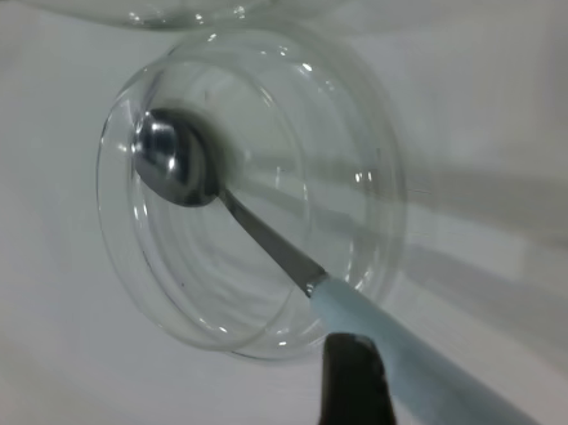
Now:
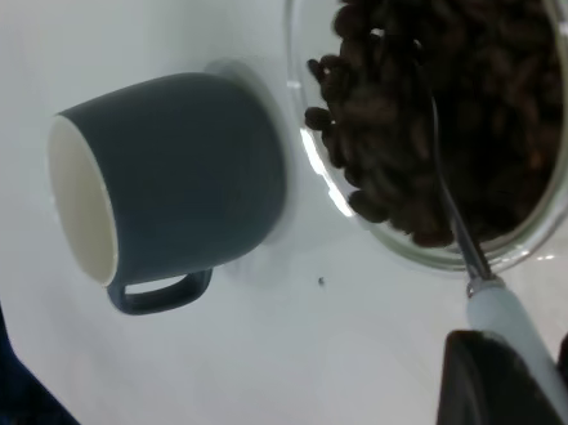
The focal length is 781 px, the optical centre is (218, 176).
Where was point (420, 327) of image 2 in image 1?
[63, 183]
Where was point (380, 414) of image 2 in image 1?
[7, 285]
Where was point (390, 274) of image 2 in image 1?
[43, 121]
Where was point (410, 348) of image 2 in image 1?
[49, 208]
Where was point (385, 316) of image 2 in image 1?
[30, 170]
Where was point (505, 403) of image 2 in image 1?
on the gripper
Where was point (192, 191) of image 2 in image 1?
out of view
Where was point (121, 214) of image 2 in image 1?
out of view
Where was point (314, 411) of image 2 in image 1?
out of view
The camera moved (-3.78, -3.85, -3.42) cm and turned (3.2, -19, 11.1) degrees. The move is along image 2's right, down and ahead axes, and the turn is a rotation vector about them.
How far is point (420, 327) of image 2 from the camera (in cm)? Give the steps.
Match in image 1: (63, 183)
Lens distortion: small
With the camera's turn undone = (63, 183) rotated by (-3.2, 19, -11.1) degrees = (332, 231)
Disparity in y = 231 − 327 = -96 px
Pixels from centre = 231 − 176 = 55 px
Depth = (focal length × move down − pixels from centre × move ahead) / disparity = (781 × (-3.85) − 55 × (-3.42)) / (-96) = (-3006.85 − (-188.1)) / (-96) = -2818.75 / (-96) = 29.4 cm
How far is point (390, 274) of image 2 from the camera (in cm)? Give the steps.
Match in image 1: (43, 121)
Lens distortion: small
With the camera's turn undone = (43, 121) rotated by (-3.2, 19, -11.1) degrees = (301, 175)
Disparity in y = 175 − 274 = -99 px
Pixels from centre = 175 − 176 = -1 px
Depth = (focal length × move down − pixels from centre × move ahead) / disparity = (781 × (-3.85) − (-1) × (-3.42)) / (-99) = (-3006.85 − 3.42) / (-99) = -3010.27 / (-99) = 30.4 cm
